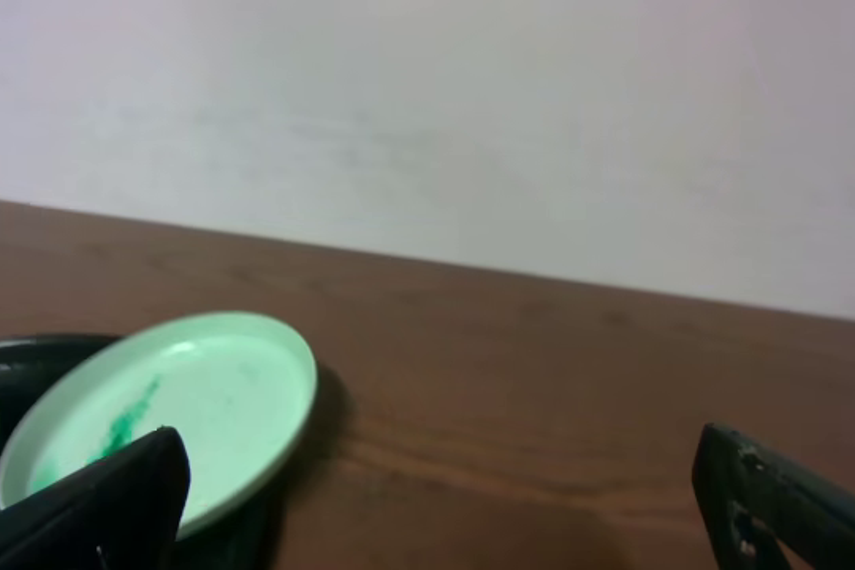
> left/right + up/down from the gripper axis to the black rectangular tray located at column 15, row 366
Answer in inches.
left: 12.7, then down: 5.9
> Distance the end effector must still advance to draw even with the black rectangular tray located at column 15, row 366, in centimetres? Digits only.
25.5
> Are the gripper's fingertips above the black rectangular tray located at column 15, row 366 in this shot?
no
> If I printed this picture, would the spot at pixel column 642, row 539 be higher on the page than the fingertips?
no
